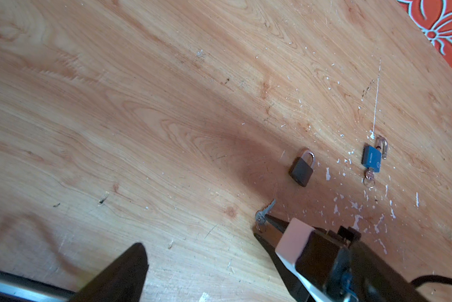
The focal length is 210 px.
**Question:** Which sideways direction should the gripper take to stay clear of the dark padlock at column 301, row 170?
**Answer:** left

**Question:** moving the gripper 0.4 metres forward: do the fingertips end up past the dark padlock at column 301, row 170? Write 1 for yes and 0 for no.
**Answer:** 1

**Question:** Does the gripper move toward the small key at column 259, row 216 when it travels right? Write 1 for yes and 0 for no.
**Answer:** 1

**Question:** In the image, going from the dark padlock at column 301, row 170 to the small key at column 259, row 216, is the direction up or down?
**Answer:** down

